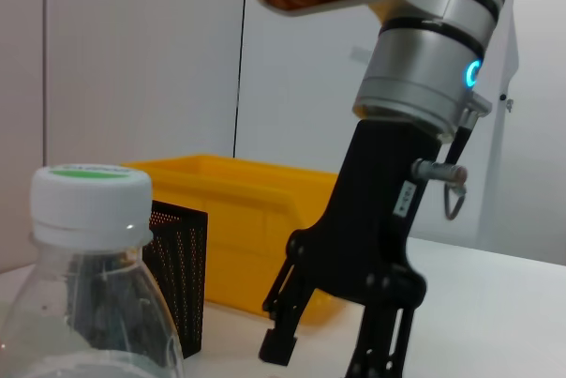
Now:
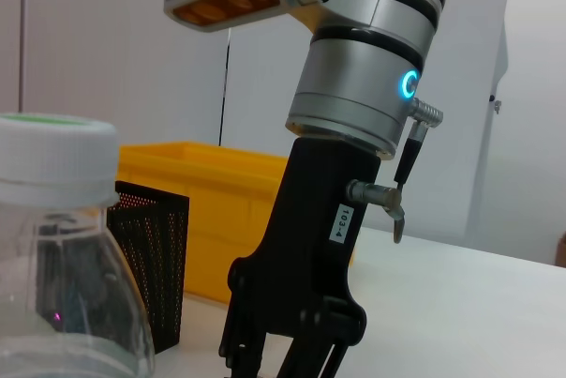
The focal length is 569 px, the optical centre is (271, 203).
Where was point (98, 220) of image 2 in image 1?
[136, 257]
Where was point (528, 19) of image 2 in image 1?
[539, 16]
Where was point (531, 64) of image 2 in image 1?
[544, 61]
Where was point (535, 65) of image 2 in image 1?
[548, 62]
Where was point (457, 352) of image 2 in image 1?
[468, 355]
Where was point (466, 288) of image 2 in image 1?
[477, 291]
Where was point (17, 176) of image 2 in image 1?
[68, 223]
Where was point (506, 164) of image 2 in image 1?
[521, 162]
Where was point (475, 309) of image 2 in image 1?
[486, 313]
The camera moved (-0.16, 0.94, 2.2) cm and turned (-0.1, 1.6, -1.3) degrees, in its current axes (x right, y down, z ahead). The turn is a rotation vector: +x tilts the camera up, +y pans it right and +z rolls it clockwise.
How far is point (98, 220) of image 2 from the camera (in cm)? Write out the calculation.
Match in image 1: (136, 257)
Lens distortion: small
Corrected for the turn = (136, 257) rotated by (0.1, -1.6, 1.3) degrees = (118, 253)
Disparity in y = 253 - 220 = 33 px
Pixels from centre = 253 - 203 = 50 px
Depth = (focal length * move down - pixels from centre * move ahead) / disparity = (569 * 0.94 - 50 * 2.2) / 33 = (534.86 - 110) / 33 = 424.86 / 33 = 12.9 cm
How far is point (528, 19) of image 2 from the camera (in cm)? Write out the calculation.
Match in image 1: (539, 16)
Lens distortion: small
Corrected for the turn = (539, 16) rotated by (0.1, -1.6, 1.3) degrees = (524, 23)
Disparity in x = 524 - 528 = -4 px, too small to triangulate
Estimated depth ~ 232.0 cm
